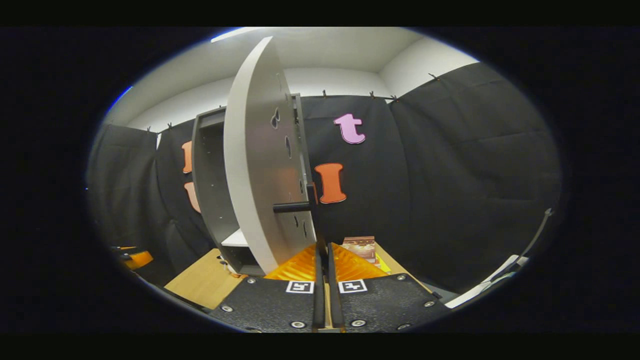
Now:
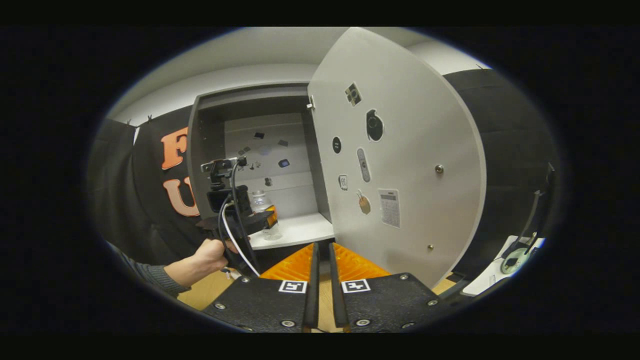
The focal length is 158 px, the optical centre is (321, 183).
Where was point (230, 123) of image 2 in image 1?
hidden
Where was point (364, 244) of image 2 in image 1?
hidden
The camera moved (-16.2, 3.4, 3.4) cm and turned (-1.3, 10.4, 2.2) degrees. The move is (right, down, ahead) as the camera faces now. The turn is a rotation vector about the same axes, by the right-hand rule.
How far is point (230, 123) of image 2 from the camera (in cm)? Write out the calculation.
Match in image 1: hidden, so can't triangulate
Estimated depth ≈ 63.3 cm
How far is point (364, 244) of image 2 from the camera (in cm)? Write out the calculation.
Match in image 1: hidden, so can't triangulate
Estimated depth ≈ 28.9 cm
